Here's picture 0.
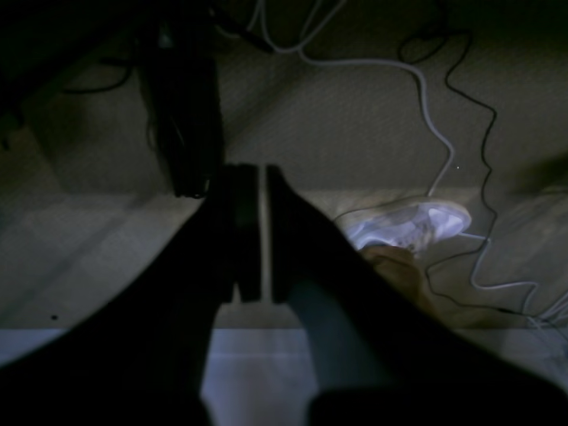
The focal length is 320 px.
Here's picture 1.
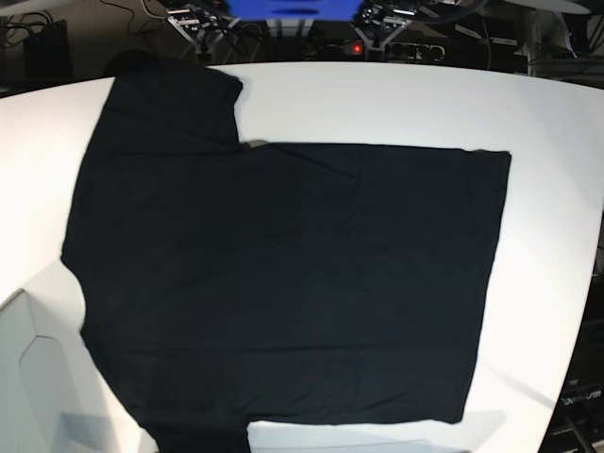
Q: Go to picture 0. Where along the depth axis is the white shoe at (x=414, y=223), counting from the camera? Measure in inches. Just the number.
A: 30.7
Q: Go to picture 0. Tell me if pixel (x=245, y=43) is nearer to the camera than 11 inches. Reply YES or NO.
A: NO
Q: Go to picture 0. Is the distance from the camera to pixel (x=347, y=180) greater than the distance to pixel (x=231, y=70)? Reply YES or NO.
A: YES
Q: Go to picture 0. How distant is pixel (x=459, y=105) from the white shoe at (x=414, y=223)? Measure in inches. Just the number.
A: 10.5
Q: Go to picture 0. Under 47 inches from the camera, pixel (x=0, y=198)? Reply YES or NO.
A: YES
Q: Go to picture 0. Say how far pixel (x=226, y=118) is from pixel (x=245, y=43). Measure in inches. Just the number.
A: 5.7
